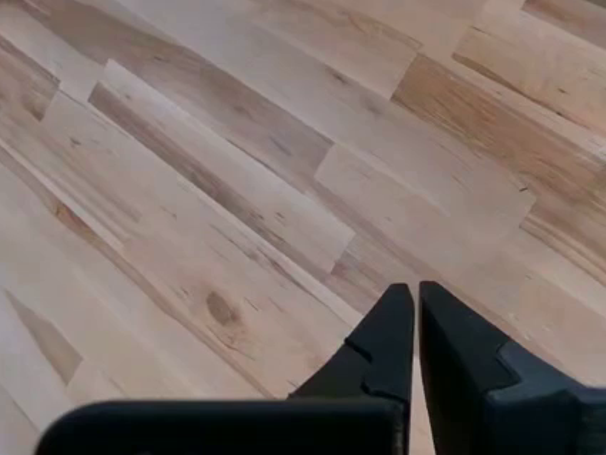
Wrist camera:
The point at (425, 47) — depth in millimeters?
302mm
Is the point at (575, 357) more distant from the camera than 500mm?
no
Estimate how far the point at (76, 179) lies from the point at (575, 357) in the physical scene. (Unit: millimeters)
423mm
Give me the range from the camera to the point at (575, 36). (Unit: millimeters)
260mm
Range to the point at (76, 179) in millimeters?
442mm
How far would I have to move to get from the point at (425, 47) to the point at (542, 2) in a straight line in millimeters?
77mm
